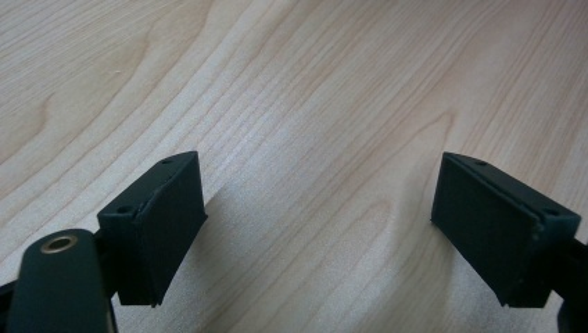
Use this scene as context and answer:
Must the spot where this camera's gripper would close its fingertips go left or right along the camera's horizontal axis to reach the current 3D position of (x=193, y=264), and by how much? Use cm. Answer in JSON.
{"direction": "left", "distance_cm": 4.2}

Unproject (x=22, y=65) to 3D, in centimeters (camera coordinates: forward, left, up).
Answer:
(13.3, 12.1, 4.5)

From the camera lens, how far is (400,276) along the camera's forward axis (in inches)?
3.70

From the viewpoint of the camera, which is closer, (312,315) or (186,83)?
(312,315)

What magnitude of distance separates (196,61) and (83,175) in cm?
6.5

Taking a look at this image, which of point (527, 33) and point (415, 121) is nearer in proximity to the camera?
point (415, 121)

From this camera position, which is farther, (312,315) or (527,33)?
(527,33)

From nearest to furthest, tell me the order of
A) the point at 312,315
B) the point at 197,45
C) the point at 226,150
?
the point at 312,315 → the point at 226,150 → the point at 197,45

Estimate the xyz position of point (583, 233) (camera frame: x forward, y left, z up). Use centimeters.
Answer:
(10.1, -9.7, -2.3)

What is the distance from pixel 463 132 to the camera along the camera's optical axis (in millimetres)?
118

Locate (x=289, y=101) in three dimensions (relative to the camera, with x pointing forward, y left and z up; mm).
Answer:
(124, 2, 27)

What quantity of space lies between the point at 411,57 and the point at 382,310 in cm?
10.6

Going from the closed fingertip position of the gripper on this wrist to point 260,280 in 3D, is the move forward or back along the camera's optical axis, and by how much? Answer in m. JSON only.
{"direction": "back", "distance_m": 0.018}

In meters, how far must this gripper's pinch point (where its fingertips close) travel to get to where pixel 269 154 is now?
0.020

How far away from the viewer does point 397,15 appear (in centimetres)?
14.8

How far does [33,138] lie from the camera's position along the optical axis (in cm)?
11.6

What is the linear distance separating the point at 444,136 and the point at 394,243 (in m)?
0.048

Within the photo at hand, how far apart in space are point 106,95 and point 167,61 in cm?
2.9

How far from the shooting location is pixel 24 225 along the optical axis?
0.101 m

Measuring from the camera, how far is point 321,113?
122mm

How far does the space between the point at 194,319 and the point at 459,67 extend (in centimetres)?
14.3

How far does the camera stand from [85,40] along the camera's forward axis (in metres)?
0.140

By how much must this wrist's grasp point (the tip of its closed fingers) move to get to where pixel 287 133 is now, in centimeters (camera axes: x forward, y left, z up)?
(0.6, 1.2, 1.5)

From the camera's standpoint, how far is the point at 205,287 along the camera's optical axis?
92 millimetres

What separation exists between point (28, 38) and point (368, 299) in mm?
185

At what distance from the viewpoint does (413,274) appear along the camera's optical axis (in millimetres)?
94

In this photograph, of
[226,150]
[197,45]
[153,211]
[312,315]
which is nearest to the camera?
[153,211]
